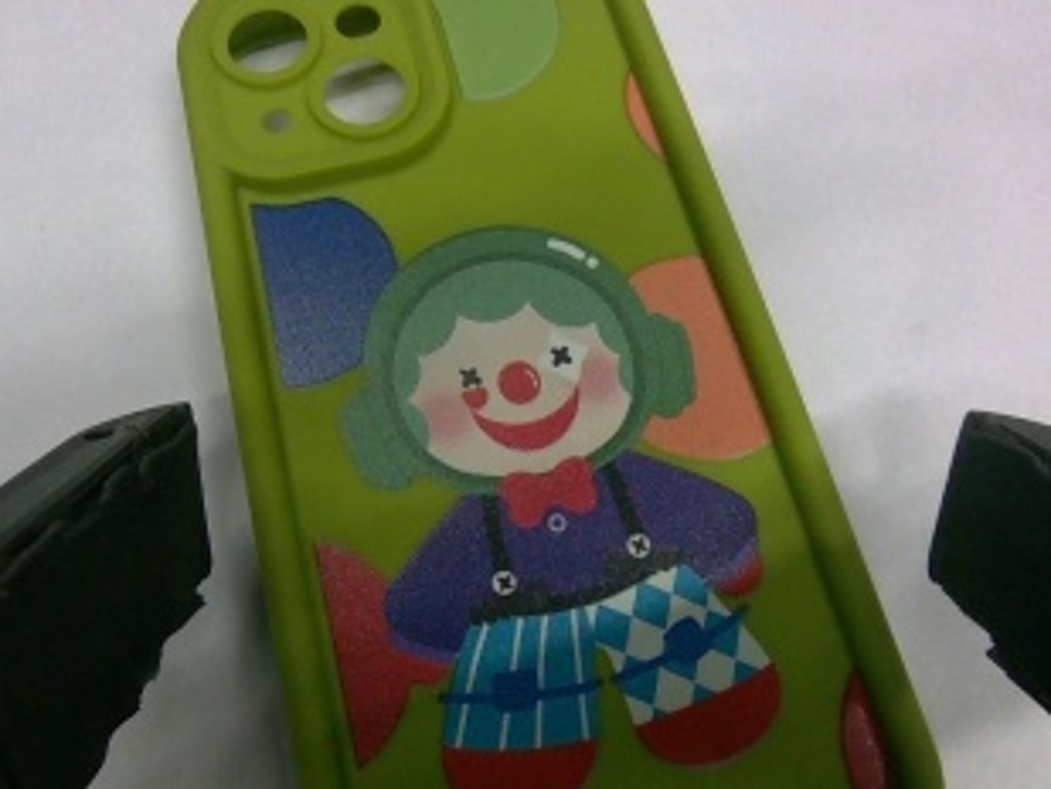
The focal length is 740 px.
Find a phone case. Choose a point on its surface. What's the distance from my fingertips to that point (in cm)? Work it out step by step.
Where the fingertips would meet: pixel (562, 458), depth ≈ 11.4 cm
Phone case: pixel (583, 637), depth ≈ 9.4 cm
Ahead = object depth - fingertip depth = 9.4 - 11.4 = -2.0 cm
Right of the fingertips ≈ 0.1 cm
Down from the fingertips ≈ 2.2 cm
Distance = √(ahead² + right² + down²) = √((-2.0)² + 0.1² + 2.2²) = 3.0 cm
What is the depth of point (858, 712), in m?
0.092
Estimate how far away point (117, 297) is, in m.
0.118
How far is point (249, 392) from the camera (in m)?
0.102
